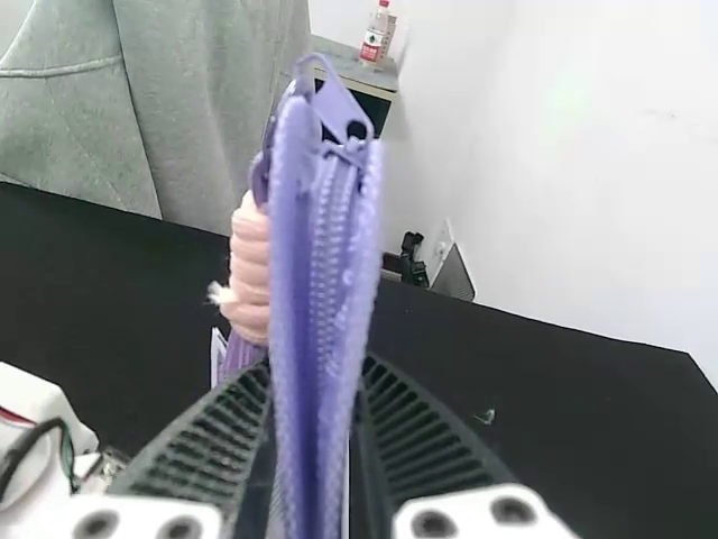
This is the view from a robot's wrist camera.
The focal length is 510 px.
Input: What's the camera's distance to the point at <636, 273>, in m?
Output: Estimated at 0.684m.
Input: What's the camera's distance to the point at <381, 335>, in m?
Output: Estimated at 0.456m.
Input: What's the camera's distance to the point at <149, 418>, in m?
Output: Estimated at 0.328m.
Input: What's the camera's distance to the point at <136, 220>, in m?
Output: Estimated at 0.506m.
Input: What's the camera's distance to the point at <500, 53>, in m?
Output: Estimated at 1.241m.
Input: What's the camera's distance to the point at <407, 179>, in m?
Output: Estimated at 1.541m.
